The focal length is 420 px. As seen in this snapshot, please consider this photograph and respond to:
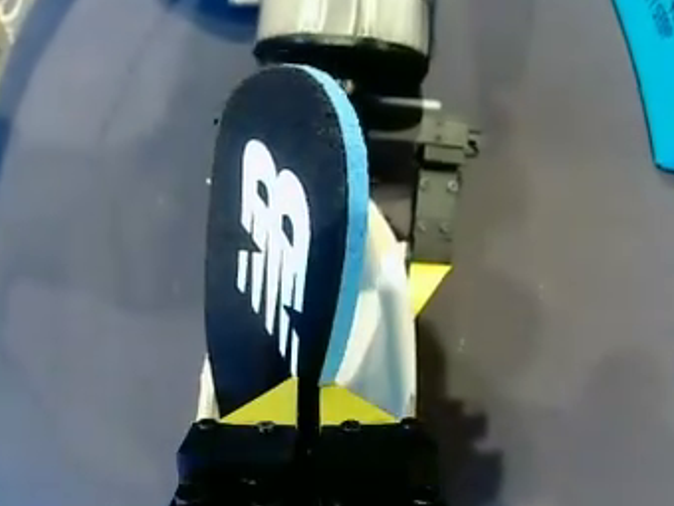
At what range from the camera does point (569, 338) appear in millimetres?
232

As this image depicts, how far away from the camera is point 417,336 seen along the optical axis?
245 millimetres

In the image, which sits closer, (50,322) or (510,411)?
(510,411)

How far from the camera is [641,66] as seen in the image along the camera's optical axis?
0.783 feet

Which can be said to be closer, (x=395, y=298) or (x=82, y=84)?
(x=395, y=298)

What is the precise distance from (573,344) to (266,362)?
20.5 cm

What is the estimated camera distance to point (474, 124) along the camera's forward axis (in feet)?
0.853

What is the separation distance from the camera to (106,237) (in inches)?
11.03

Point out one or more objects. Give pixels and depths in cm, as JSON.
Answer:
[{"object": "insole", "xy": [274, 235], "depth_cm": 11.7}]

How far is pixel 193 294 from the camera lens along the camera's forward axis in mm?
265

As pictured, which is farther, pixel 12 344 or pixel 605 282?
pixel 12 344

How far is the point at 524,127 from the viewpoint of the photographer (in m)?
0.256

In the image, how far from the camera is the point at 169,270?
27.0cm

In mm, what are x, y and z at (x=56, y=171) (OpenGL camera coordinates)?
(-241, 67, -297)

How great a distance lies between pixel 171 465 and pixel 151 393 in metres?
0.053

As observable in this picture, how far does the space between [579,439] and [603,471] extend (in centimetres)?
3.6

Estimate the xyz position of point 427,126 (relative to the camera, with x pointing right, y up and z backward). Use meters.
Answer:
(0.043, 0.059, -0.187)

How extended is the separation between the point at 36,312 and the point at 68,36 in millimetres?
281
